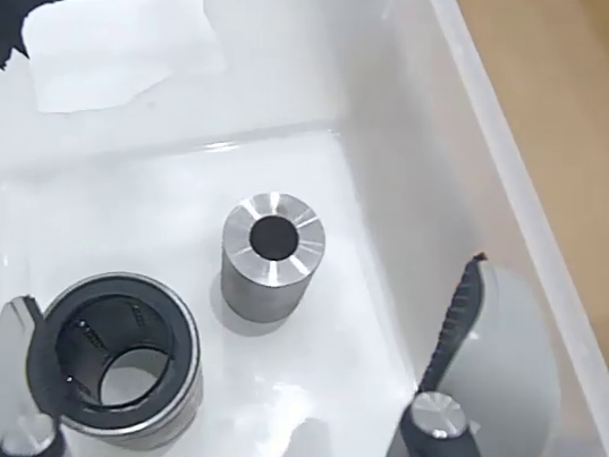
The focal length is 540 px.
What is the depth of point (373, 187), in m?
0.254
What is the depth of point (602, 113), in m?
0.285
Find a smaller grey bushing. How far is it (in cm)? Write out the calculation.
Position in the image: (273, 238)
Edge pixels: (221, 257), (321, 257)
Apparent span = 321 - 221 = 100 px
Actual span ≈ 3.6 cm
Depth = focal length · actual span / apparent span = 540 · 3.6 / 100 = 19.4 cm
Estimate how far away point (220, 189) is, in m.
0.263
